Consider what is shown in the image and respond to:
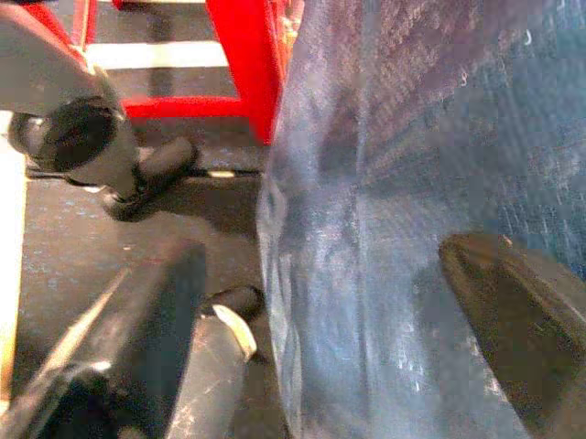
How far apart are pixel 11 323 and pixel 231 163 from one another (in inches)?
19.57

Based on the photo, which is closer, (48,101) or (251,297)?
(48,101)

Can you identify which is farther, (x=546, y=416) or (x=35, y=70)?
(x=35, y=70)

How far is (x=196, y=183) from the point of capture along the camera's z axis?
2.252ft

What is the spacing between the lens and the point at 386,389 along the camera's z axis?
155 millimetres

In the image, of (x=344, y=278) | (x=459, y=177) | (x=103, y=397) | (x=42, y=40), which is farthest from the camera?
(x=42, y=40)

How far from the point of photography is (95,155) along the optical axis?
0.371 meters

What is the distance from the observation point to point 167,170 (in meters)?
0.659

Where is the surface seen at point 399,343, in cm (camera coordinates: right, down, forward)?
(4.3, 5.2, 14.9)

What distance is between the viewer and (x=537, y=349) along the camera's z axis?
2.64 inches

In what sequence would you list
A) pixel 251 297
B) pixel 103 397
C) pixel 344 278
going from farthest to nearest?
1. pixel 251 297
2. pixel 344 278
3. pixel 103 397

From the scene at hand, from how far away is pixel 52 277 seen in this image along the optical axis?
0.671m

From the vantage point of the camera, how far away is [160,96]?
0.752 m

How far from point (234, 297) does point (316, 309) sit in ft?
1.267

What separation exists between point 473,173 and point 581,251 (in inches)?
1.30

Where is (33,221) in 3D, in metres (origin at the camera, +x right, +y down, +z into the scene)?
(-0.485, 0.012, 0.683)

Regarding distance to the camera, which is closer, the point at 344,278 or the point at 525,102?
the point at 525,102

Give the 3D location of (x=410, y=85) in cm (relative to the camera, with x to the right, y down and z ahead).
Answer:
(4.3, -4.8, 13.5)

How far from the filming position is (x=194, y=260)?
0.089 meters

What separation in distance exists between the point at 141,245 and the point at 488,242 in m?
0.675

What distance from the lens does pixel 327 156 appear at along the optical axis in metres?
0.247

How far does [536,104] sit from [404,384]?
110 mm

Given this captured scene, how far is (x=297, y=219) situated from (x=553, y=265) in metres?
0.224
